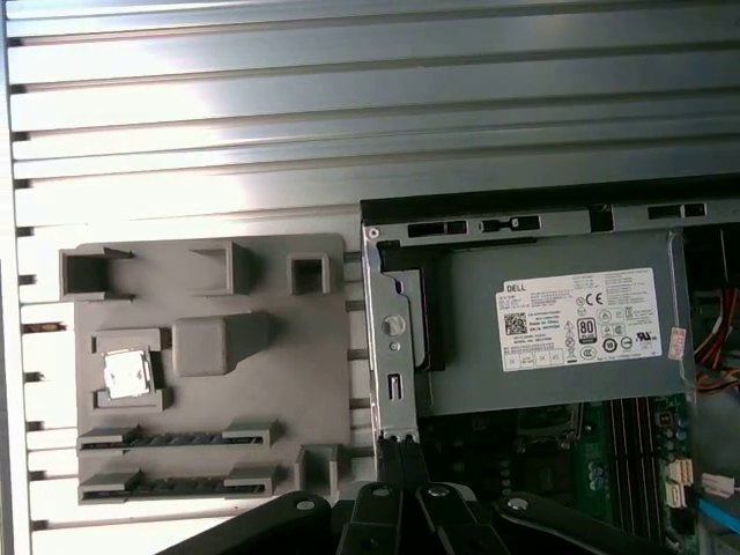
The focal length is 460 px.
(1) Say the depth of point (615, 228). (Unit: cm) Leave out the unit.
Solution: 21.0
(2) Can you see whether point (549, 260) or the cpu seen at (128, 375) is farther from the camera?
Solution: cpu seen at (128, 375)
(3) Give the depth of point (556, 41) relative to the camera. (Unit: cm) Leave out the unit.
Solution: 38.4
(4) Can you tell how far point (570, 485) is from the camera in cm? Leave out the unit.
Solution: 35.4
